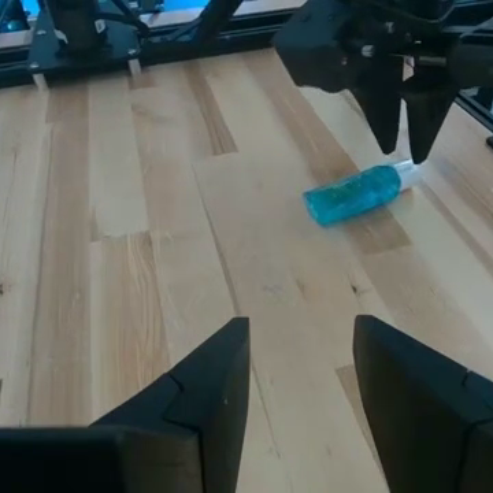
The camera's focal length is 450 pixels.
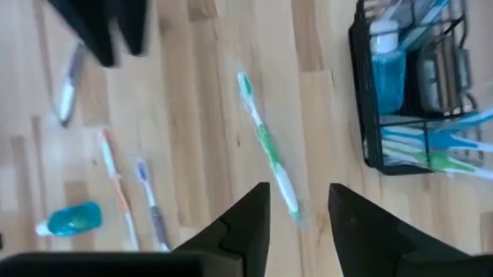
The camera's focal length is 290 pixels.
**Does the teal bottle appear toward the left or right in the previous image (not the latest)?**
right

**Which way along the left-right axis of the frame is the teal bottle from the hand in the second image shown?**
left

